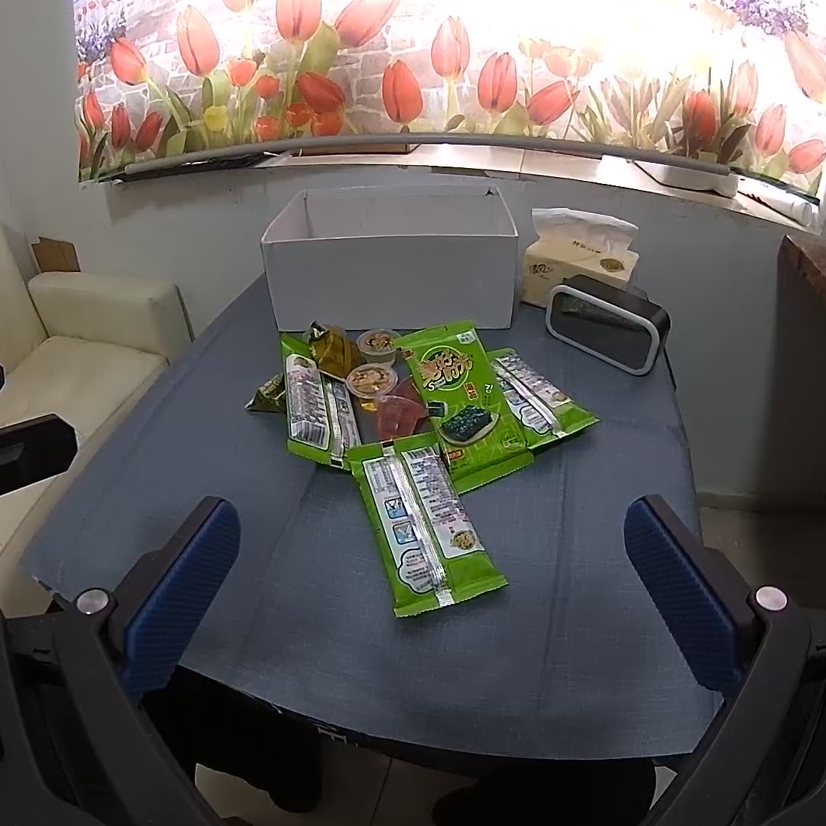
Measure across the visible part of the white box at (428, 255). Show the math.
Physical size ≈ 28.6 cm
Edges: (263, 258), (519, 254)
Apparent size = √((519 - 263)² + (258 - 254)²) = 256 px
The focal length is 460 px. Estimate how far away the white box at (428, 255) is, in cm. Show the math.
Distance from the camera = focal length × physical size / apparent size = 460 × 28.6 / 256 = 51.4 cm
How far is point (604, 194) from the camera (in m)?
0.653
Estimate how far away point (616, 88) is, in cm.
55.8
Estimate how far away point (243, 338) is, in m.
0.546
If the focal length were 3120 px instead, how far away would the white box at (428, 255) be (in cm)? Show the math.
Distance from the camera = focal length × physical size / apparent size = 3120 × 28.6 / 256 = 348.6 cm
